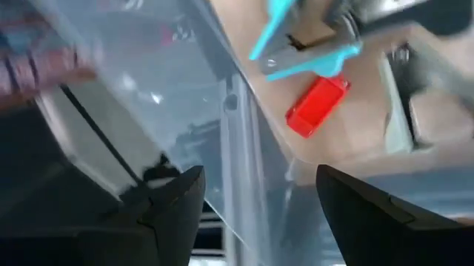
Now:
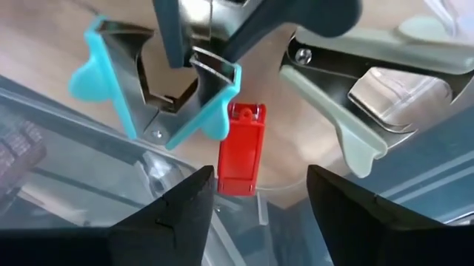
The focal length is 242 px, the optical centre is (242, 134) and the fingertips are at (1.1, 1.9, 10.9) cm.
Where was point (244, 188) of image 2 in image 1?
[304, 130]
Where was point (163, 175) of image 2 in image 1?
[242, 96]
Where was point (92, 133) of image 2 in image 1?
[215, 42]
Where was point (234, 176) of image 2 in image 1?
[304, 113]
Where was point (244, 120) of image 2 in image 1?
[337, 82]
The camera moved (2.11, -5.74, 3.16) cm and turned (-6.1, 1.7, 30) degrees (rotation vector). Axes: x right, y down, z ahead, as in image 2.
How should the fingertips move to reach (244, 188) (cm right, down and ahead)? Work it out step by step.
Same point in image 1: (304, 130)
Lens distortion: small
Without the rotation = (304, 130) rotated by (6.1, -1.7, -30) degrees = (281, 76)
Disparity in y = 76 − 188 = -112 px
Pixels from centre = 76 − 134 = -58 px
Depth = (focal length × move down − pixels from centre × move ahead) / disparity = (242 × (-5.74) − (-58) × 3.16) / (-112) = (-1389.08 − (-183.28)) / (-112) = -1205.8 / (-112) = 10.8 cm
Right of the camera = (x − centre x) × depth / focal length = (244 − 242) × 10.8 / 242 = 0.1 cm
Down from the camera = (y − centre y) × depth / focal length = (188 − 134) × 10.8 / 242 = 2.4 cm
From the fingertips = (right, down, depth) − fingertips = (0.1, 2.4, 10.8) − (1.1, 1.9, 10.9) = (-1.0, 0.5, -0.1) cm
Between the fingers? yes
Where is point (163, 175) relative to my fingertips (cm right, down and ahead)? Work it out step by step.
Same point in image 1: (242, 96)
Lens distortion: small
Without the rotation = (242, 96) rotated by (6.1, -1.7, -30) degrees = (209, 77)
Disparity in y = 77 − 175 = -98 px
Pixels from centre = 77 − 134 = -57 px
Depth = (focal length × move down − pixels from centre × move ahead) / disparity = (242 × (-5.74) − (-57) × 3.16) / (-98) = (-1389.08 − (-180.12)) / (-98) = -1208.96 / (-98) = 12.3 cm
Right of the camera = (x − centre x) × depth / focal length = (163 − 242) × 12.3 / 242 = -4.0 cm
Down from the camera = (y − centre y) × depth / focal length = (175 − 134) × 12.3 / 242 = 2.1 cm
From the fingertips = (right, down, depth) − fingertips = (-4.0, 2.1, 12.3) − (1.1, 1.9, 10.9) = (-5.1, 0.2, 1.4) cm
Between the fingers? no
